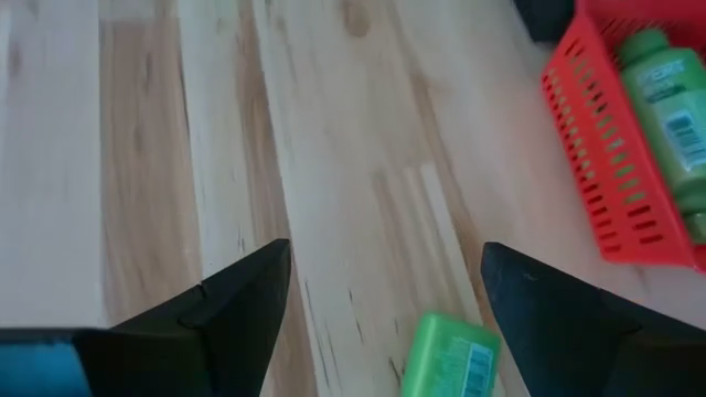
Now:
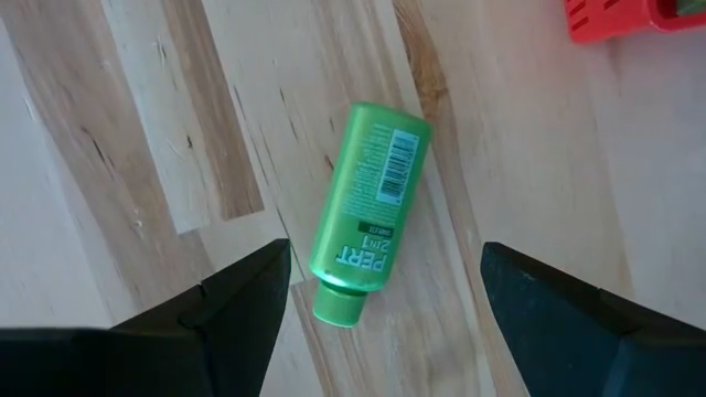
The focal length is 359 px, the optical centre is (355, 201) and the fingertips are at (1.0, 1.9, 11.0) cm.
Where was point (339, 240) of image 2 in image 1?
out of view
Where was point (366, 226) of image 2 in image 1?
out of view
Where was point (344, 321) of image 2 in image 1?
out of view
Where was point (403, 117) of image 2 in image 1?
[473, 328]
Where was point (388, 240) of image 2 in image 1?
out of view
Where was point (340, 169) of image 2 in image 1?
[413, 380]
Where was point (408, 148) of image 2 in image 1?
[485, 363]
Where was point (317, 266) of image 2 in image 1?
out of view
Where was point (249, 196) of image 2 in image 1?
[306, 394]
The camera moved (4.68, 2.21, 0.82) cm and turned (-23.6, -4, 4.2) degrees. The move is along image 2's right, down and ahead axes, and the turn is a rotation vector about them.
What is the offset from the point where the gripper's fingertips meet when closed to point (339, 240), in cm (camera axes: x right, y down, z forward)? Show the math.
In image 1: out of view, so can't triangulate
Depth by eye: about 15.7 cm
Right of the camera = (x - centre x) * depth / focal length = (339 - 355) * 15.7 / 359 = -0.7 cm
Down from the camera = (y - centre y) * depth / focal length = (240 - 201) * 15.7 / 359 = 1.7 cm
From the fingertips = (right, down, depth) - fingertips = (-0.7, 1.7, 15.7) - (1.0, 1.9, 11.0) = (-1.7, -0.2, 4.7) cm
If I closed now, would that point be between the fingertips? no
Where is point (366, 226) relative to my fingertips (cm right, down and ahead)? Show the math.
In image 1: out of view, so can't triangulate
Depth by eye: about 15.6 cm
Right of the camera = (x - centre x) * depth / focal length = (366 - 355) * 15.6 / 359 = 0.5 cm
Down from the camera = (y - centre y) * depth / focal length = (226 - 201) * 15.6 / 359 = 1.1 cm
From the fingertips = (right, down, depth) - fingertips = (0.5, 1.1, 15.6) - (1.0, 1.9, 11.0) = (-0.5, -0.8, 4.6) cm
If I closed now, would that point be between the fingertips? no
